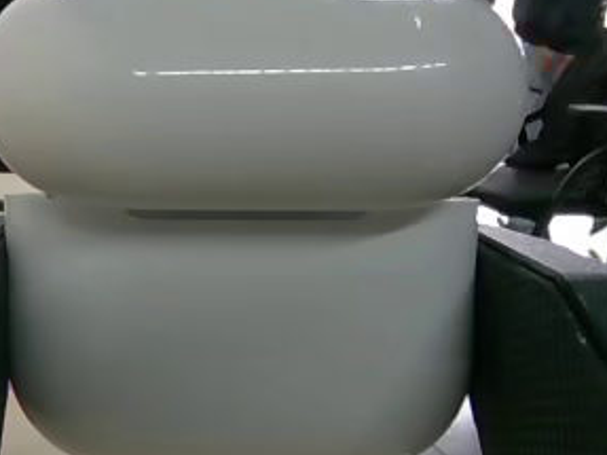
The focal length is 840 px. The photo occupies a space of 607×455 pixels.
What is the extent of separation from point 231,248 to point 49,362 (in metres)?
0.023

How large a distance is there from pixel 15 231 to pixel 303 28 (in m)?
0.037

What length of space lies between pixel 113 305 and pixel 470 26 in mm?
45

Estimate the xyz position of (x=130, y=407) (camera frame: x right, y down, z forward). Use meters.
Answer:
(-0.018, 0.019, 0.087)

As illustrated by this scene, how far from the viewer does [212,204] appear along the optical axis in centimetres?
8.2

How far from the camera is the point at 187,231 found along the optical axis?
0.281 feet

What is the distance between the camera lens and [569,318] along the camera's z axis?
77 millimetres

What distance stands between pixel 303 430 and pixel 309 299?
0.014m

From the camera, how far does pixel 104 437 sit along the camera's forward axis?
0.287 feet

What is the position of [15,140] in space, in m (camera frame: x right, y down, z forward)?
(-0.028, -0.008, 0.077)

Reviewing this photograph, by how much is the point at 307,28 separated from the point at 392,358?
34 millimetres

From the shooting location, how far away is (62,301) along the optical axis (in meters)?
0.084

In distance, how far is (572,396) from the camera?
0.076m

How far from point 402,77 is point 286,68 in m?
0.011

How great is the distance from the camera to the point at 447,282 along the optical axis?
0.088 metres

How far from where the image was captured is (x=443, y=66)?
0.261 ft

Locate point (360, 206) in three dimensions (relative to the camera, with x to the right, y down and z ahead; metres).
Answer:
(0.005, -0.002, 0.085)

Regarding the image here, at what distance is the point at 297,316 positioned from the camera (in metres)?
0.086
